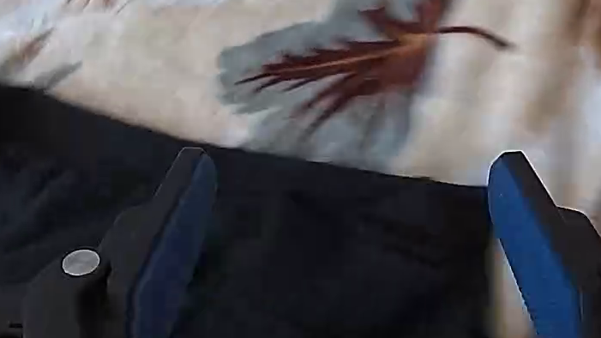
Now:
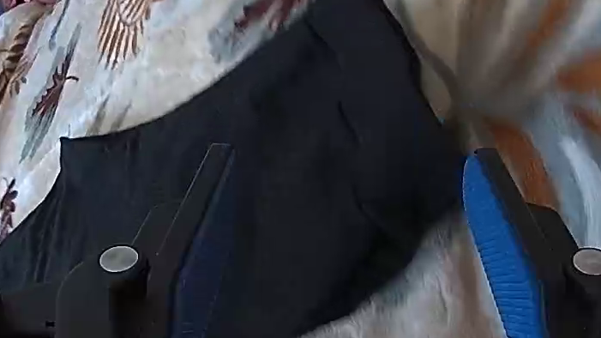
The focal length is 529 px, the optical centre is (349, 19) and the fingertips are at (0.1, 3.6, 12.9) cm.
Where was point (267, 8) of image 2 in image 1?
[315, 76]
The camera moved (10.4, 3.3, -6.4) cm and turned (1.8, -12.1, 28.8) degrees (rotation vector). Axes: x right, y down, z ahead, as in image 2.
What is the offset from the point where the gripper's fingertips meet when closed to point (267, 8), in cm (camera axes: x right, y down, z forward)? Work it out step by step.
In image 1: (315, 76)
Lens distortion: small
Without the rotation = (315, 76) rotated by (-1.8, 12.1, -28.8) degrees = (459, 75)
Shift in x = 459 - 267 = 192 px
Pixels from centre = 459 - 349 = 110 px
Depth = (focal length * move right - pixels from centre * move ahead) / shift = (529 * 10.4 - 110 * (-6.4)) / 192 = (5501.6 - (-704)) / 192 = 6205.6 / 192 = 32.3 cm
Right of the camera = (x - centre x) * depth / focal length = (267 - 349) * 32.3 / 529 = -5.0 cm
Down from the camera = (y - centre y) * depth / focal length = (8 - 19) * 32.3 / 529 = -0.7 cm
Offset = (right, down, depth) - fingertips = (-5.0, -0.7, 32.3) - (0.1, 3.6, 12.9) = (-5.1, -4.3, 19.4) cm
Between the fingers? no
